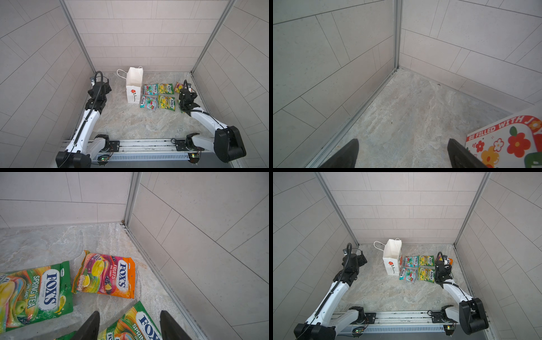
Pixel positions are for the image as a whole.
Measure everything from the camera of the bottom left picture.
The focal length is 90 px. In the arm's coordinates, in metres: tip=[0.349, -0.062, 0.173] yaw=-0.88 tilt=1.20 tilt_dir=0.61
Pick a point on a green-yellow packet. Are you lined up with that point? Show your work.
Green-yellow packet: pixel (36, 295)
Spot straight below the gripper: (115, 334)
Error right in the picture ≈ -0.171 m
Error up in the picture ≈ 0.061 m
Picture right, in the arm's axes = (cos(yaw), sin(yaw)) = (cos(-0.88), sin(-0.88)) = (0.637, -0.771)
Picture up, in the arm's axes = (-sin(yaw), cos(yaw)) = (0.771, 0.637)
Move = error right * picture right + error up * picture up = -0.171 * (0.637, -0.771) + 0.061 * (0.771, 0.637) = (-0.062, 0.171) m
Goal = tip + move = (0.349, -0.062) + (-0.062, 0.171) = (0.287, 0.109) m
Length of the move = sqrt((-0.062)^2 + 0.171^2) = 0.182 m
Lined up (within 0.02 m)? 0.182 >= 0.02, so no
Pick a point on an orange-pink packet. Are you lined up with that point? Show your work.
Orange-pink packet: pixel (106, 275)
Spot straight below the gripper: (115, 334)
Error right in the picture ≈ -0.037 m
Error up in the picture ≈ 0.123 m
Picture right, in the arm's axes = (cos(yaw), sin(yaw)) = (cos(-0.88), sin(-0.88)) = (0.637, -0.771)
Picture up, in the arm's axes = (-sin(yaw), cos(yaw)) = (0.771, 0.637)
Move = error right * picture right + error up * picture up = -0.037 * (0.637, -0.771) + 0.123 * (0.771, 0.637) = (0.071, 0.107) m
Goal = tip + move = (0.349, -0.062) + (0.071, 0.107) = (0.420, 0.045) m
Length of the move = sqrt(0.071^2 + 0.107^2) = 0.128 m
Lined up (within 0.02 m)? 0.128 >= 0.02, so no
